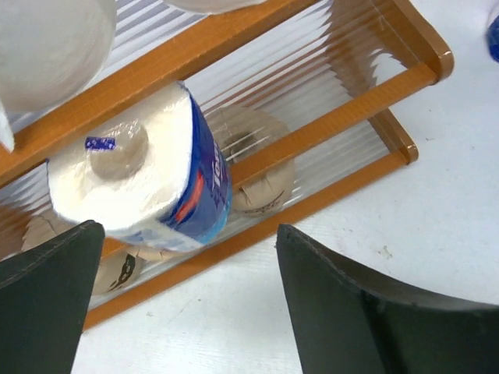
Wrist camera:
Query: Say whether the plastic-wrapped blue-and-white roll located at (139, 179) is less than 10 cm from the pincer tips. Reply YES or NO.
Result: YES
